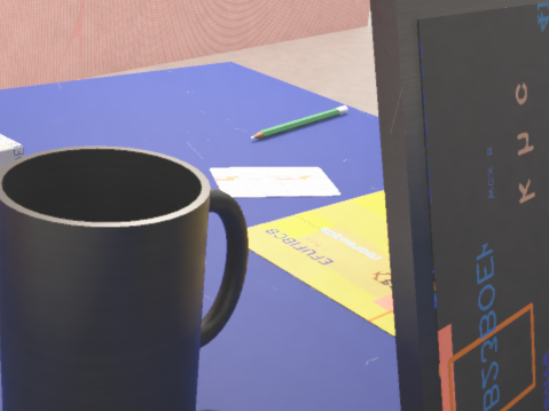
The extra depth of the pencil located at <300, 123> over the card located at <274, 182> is 123 mm.
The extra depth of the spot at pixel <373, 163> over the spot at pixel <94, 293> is 399 mm.
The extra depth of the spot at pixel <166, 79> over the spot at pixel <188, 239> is 553 mm.
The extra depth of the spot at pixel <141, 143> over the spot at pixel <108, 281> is 390 mm.
